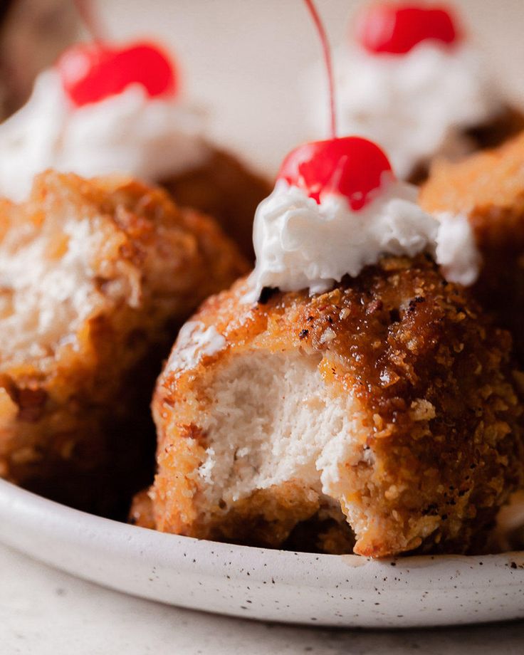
1. What is the Euclidean distance between the whipped cream dollop near [352, 238] and the red cherry near [114, 71]?
Approximately 9 cm.
2. what is distance of the whipped cream dollop near [352, 238] to the camera
Approximately 21 cm.
3. The whipped cream dollop near [352, 238] — how long is it?
Approximately 3 cm.
